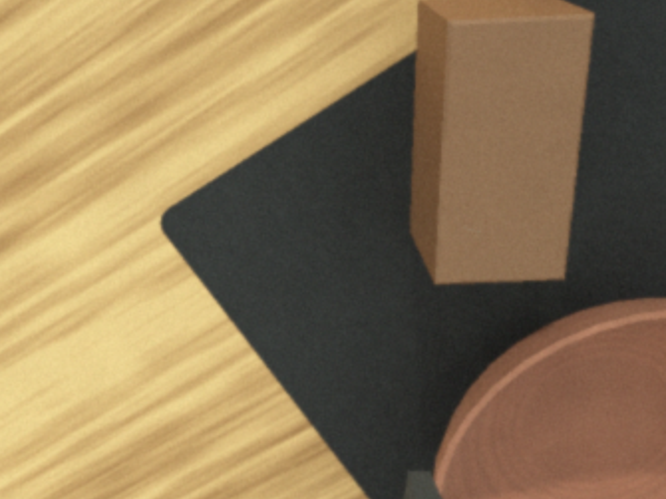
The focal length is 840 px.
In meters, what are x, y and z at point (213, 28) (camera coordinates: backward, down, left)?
(-0.304, -0.081, 0.044)

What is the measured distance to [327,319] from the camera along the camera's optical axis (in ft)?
1.182

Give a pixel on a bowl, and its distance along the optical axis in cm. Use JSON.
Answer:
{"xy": [657, 448], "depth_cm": 40.0}

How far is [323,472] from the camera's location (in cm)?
39.4

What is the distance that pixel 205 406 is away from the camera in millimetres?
373

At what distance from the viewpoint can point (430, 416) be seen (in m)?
0.386

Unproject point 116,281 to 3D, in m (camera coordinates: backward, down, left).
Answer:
(-0.343, 0.013, 0.090)

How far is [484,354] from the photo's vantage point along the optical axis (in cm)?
37.5

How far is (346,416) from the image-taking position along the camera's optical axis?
0.382 metres

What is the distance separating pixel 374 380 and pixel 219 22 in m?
0.169

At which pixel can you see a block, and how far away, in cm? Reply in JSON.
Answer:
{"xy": [498, 134], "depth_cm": 28.1}

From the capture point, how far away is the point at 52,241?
0.333 metres

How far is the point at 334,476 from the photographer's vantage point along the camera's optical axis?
396mm
